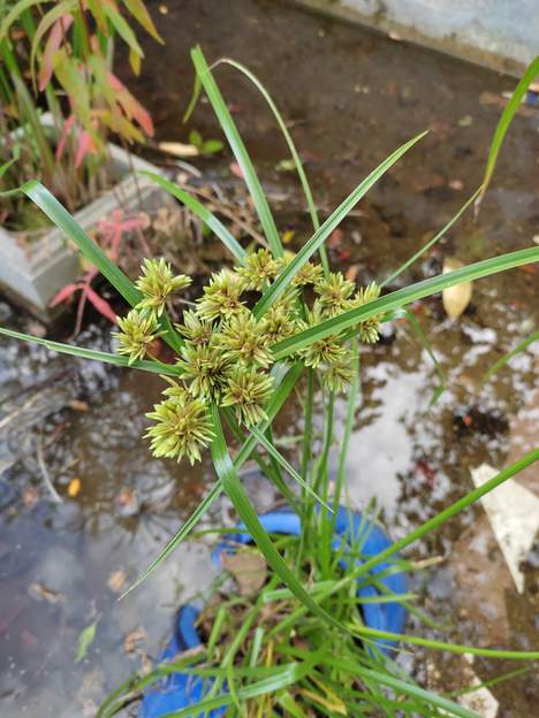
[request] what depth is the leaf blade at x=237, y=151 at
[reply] 13.8 inches
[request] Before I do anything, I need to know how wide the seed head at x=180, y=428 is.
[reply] 0.9 inches
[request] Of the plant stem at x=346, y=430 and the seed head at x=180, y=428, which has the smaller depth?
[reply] The seed head
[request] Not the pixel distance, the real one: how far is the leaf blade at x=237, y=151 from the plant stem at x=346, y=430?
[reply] 6.7 inches
